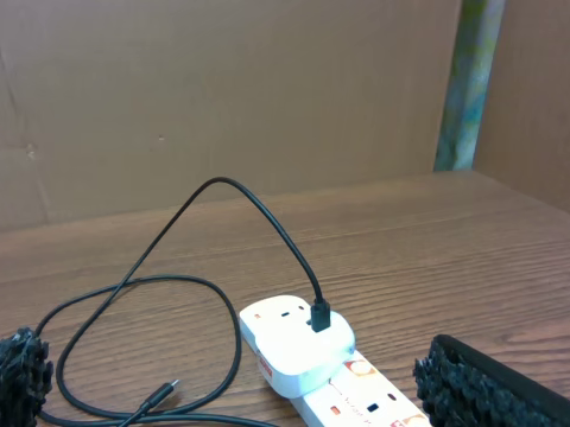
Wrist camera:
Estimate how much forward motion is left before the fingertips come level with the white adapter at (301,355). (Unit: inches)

5.0 inches.

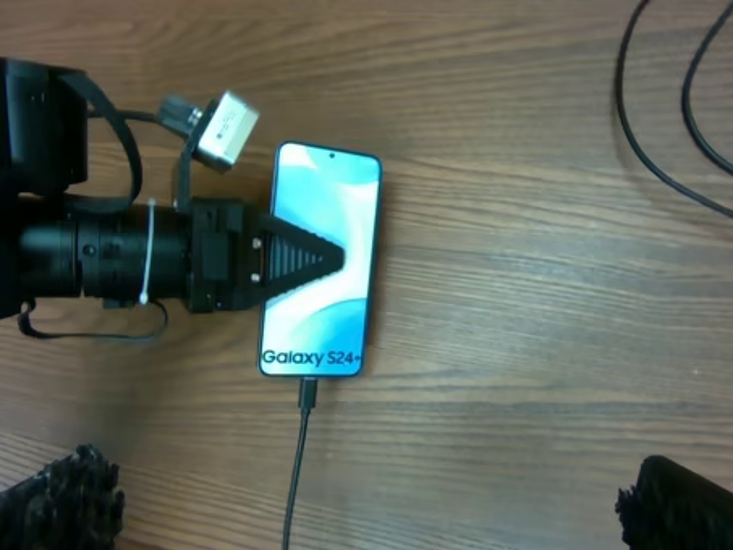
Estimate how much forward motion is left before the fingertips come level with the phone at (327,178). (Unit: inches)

11.3 inches.

